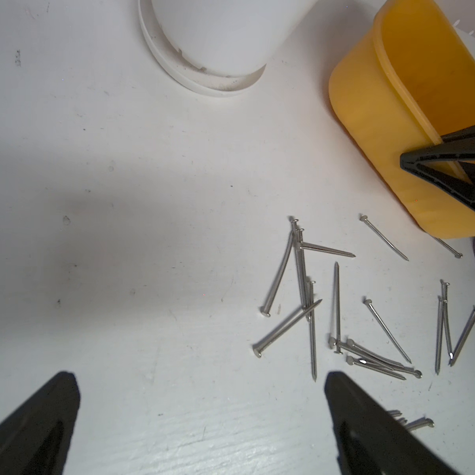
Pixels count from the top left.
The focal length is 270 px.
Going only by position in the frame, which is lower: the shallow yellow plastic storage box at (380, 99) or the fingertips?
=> The fingertips.
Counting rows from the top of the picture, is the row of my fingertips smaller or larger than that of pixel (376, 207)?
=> Larger.
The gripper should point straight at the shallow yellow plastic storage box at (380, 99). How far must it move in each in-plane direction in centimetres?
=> right by 15.9, up by 8.0
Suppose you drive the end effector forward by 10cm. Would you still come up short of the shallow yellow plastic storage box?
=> Yes.
